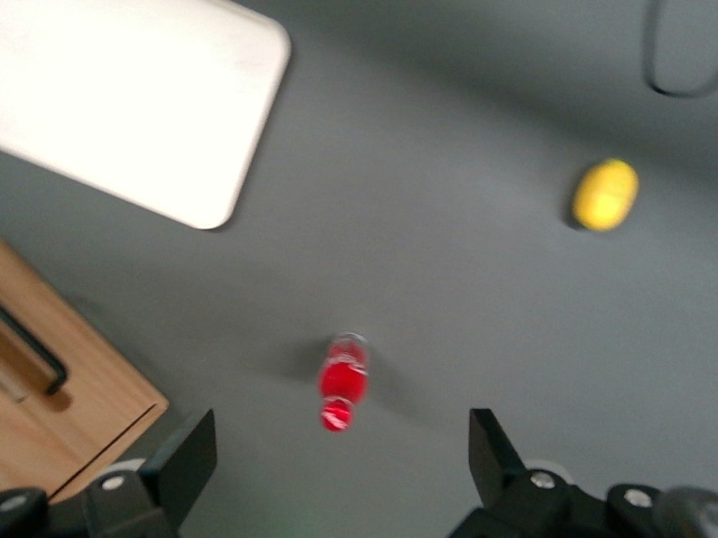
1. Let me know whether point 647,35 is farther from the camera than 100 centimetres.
no
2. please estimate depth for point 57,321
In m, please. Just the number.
0.545
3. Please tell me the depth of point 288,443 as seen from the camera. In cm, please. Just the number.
62.0
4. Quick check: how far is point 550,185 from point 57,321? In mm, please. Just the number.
655
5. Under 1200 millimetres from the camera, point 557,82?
yes
